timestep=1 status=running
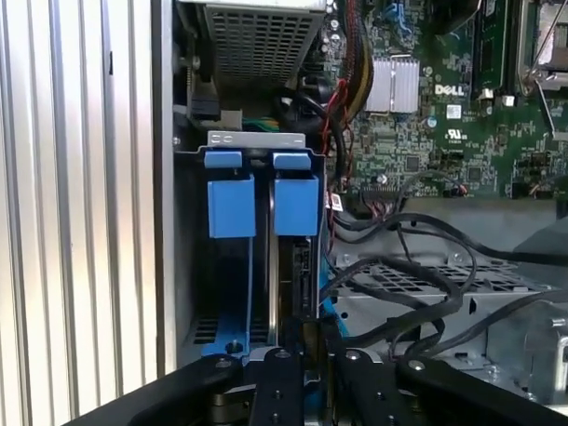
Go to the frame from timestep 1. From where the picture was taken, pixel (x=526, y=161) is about 333 mm away.
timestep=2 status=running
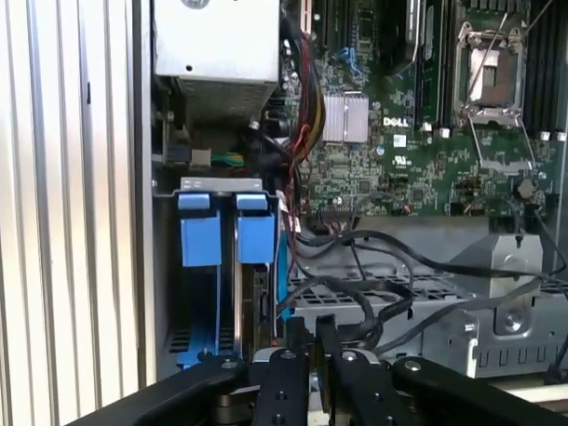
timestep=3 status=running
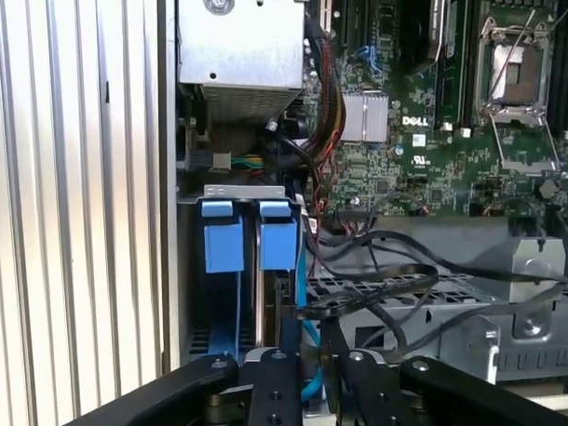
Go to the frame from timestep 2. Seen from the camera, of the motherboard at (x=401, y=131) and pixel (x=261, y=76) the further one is the motherboard at (x=401, y=131).
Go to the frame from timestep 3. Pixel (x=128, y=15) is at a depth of 322 mm.
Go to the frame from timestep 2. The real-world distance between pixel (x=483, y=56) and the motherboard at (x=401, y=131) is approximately 118 mm.
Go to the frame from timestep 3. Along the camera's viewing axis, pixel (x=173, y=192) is 184 mm out.
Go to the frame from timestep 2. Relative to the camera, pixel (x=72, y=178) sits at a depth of 324 mm.
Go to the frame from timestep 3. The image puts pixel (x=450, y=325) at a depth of 277 mm.
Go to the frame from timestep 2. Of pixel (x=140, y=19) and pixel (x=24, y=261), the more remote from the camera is pixel (x=24, y=261).
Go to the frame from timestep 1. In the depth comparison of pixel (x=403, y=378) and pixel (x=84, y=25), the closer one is pixel (x=403, y=378).
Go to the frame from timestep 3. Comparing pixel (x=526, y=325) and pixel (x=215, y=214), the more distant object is pixel (x=526, y=325).
